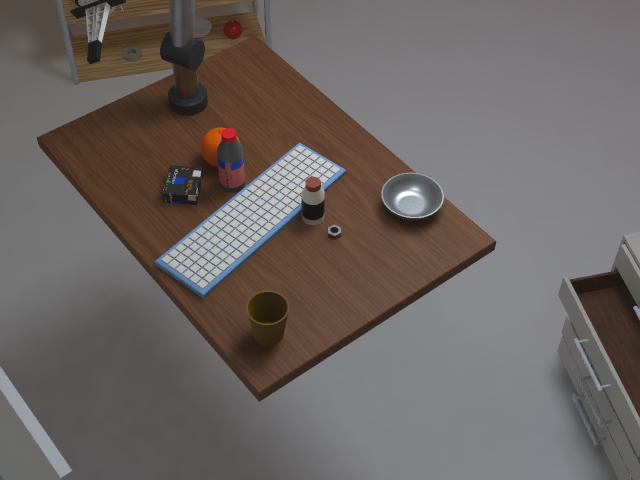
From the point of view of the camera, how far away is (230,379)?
291.6cm

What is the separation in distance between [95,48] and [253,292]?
1.775ft

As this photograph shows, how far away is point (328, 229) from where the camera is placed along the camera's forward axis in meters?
2.06

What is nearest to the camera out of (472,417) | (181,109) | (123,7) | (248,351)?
(248,351)

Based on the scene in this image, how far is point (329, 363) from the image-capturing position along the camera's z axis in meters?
2.96

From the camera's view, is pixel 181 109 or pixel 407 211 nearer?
pixel 407 211

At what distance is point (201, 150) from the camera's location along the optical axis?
2.16 m

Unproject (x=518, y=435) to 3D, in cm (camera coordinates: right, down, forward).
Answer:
(53.9, 53.1, 280.7)

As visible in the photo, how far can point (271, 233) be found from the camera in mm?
2051

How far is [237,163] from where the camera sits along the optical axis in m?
2.08

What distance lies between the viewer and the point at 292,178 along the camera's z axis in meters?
2.15

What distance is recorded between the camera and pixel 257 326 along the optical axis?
1836 millimetres

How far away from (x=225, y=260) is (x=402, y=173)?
41.8 cm

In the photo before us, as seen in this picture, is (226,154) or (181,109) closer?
(226,154)

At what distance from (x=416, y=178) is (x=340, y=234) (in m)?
0.21

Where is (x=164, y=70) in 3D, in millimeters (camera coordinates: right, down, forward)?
(-570, -621, 3791)

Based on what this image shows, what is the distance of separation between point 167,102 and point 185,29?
227mm

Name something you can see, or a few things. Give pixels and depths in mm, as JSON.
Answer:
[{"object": "cup", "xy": [268, 313], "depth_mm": 1906}, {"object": "bottle", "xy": [230, 162], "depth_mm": 2074}]
